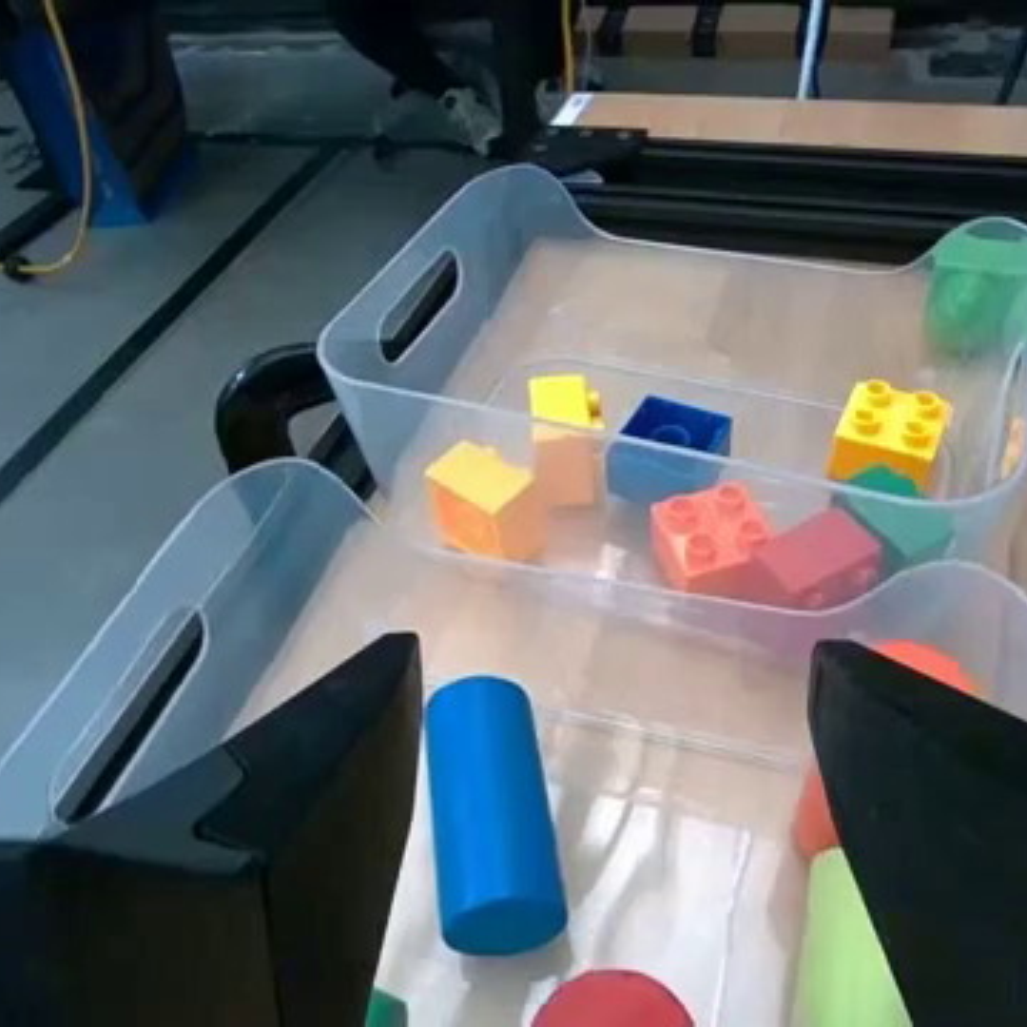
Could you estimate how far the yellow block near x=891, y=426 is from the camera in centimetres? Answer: 31.0
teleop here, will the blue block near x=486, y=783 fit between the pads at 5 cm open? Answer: yep
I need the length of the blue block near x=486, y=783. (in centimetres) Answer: 6.7
